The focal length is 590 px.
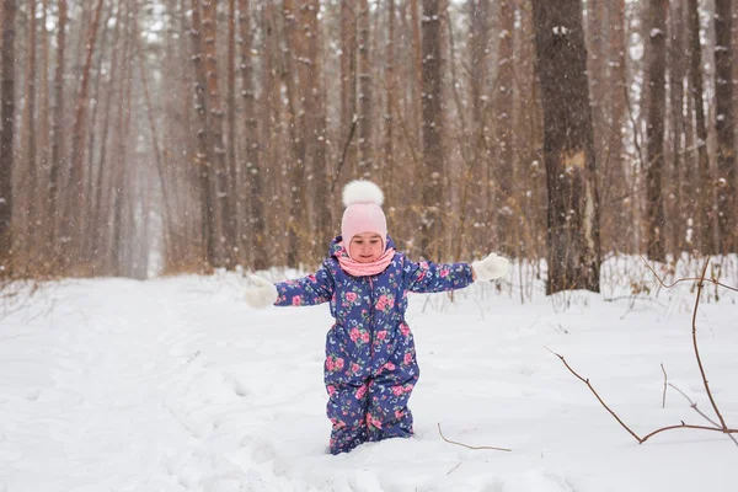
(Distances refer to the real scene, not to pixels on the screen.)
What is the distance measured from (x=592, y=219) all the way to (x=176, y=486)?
4.14 m

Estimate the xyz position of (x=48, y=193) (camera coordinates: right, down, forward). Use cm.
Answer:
(-779, -127, 1430)

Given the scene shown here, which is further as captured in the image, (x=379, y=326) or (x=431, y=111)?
(x=431, y=111)

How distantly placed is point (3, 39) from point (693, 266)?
36.7 ft

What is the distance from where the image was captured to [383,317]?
8.35ft

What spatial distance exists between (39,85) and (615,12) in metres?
22.7

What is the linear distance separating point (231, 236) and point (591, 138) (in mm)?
10214

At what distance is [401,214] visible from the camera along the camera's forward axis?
830 centimetres

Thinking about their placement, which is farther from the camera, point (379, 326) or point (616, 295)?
point (616, 295)

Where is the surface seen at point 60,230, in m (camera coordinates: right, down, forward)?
(-8.44, -0.42, 16.11)

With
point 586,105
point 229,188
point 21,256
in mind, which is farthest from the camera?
point 229,188

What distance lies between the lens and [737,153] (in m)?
9.59

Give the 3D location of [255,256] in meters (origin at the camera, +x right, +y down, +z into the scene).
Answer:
(-2.35, 0.22, 12.16)

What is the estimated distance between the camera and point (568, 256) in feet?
17.5

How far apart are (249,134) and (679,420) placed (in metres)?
11.7

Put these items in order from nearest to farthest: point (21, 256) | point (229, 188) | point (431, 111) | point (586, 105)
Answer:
point (586, 105) → point (431, 111) → point (21, 256) → point (229, 188)

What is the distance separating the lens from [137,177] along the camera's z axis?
4628 cm

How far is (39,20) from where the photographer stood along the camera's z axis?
2003 centimetres

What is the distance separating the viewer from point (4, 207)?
9.73m

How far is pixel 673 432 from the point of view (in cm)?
215

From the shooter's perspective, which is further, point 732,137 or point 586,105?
point 732,137

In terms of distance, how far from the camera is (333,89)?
84.1ft

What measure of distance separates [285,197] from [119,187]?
53.1ft
